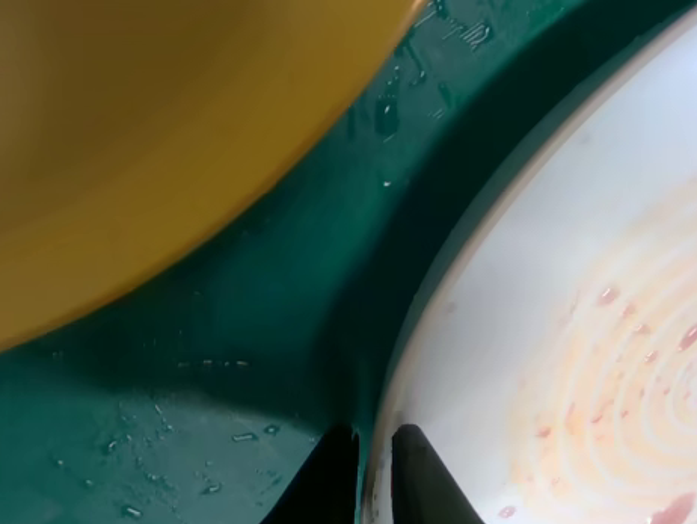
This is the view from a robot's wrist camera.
Query: Question for the scene: gripper goes 1 cm ahead in its facing direction — is the light-blue plate located at (676, 304) still beyond it? True or false?
Result: true
Query: Up or down relative to the camera picture to get the arm pointing at the light-blue plate located at (676, 304)?
Result: up
Query: What lateral offset do the fingertips have to make up to be aligned with the light-blue plate located at (676, 304) in cm?
Result: 6.6 cm right
